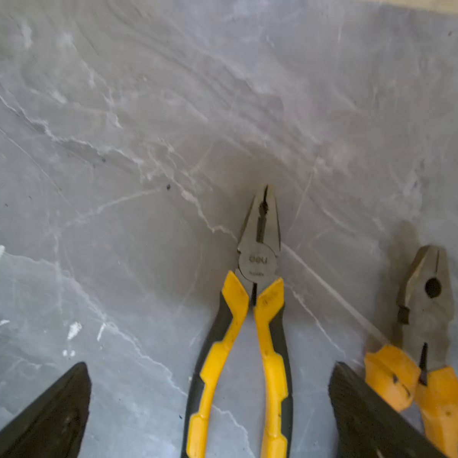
gripper lateral delta to the pliers at column 404, row 382 (cm; use signs: + is right): +9.9
the pliers at column 404, row 382 depth along approach from the jaw tips (cm): 2.1
Image vertical correction to aim the gripper at the pliers at column 404, row 382: down
